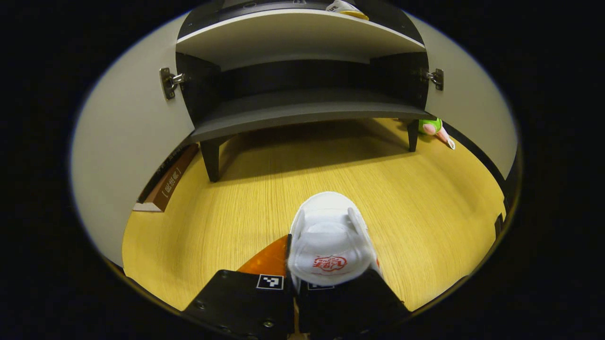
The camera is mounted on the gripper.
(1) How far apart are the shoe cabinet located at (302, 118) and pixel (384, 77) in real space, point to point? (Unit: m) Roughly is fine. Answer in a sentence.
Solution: Pixel (384, 77) lies at a distance from the shoe cabinet located at (302, 118) of about 0.31m.
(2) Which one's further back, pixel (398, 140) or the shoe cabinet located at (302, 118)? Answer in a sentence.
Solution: Between pixel (398, 140) and the shoe cabinet located at (302, 118), the one lying at greater depth is pixel (398, 140).
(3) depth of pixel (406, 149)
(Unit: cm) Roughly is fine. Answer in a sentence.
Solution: In camera coordinates, pixel (406, 149) has a depth of 30cm.
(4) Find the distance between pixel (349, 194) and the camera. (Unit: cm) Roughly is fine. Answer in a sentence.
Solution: Looking through the camera, pixel (349, 194) is about 23cm away.
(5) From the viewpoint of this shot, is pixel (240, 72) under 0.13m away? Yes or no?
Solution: no
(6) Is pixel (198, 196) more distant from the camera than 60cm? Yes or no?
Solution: no
